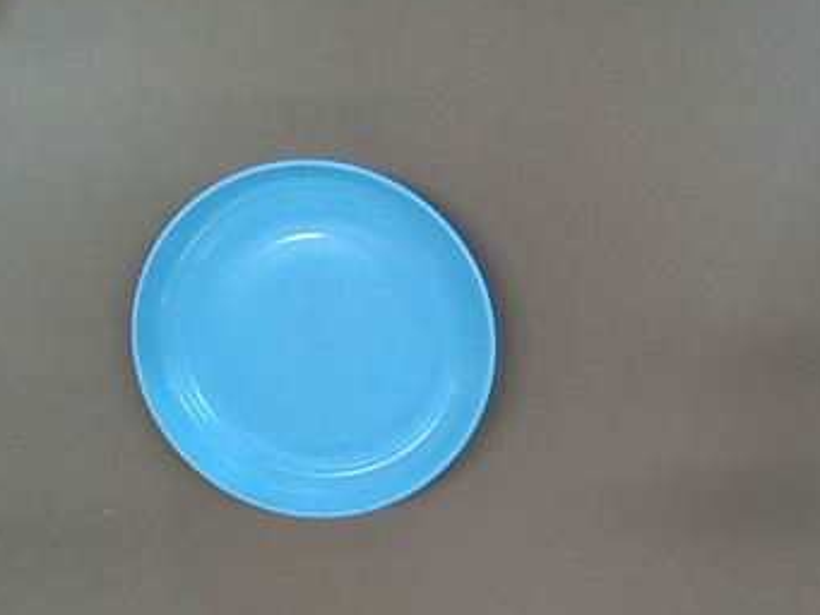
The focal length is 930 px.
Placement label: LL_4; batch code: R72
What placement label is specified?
LL_4
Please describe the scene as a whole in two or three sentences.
A single round, blue dish with a raised rim lies on a plain greyish-brown surface, viewed from above. The dish is empty, and light reflects in bright streaks along its inner edges. No other distinct objects are visible around it.
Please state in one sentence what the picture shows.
The picture shows an empty, round, blue plate resting on a plain greyish-brown surface.
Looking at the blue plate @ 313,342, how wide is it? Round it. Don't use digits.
eight inches
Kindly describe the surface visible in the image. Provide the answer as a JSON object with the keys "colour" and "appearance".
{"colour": "greyish-brown", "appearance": "plain and mostly uniform, with some soft shadows"}
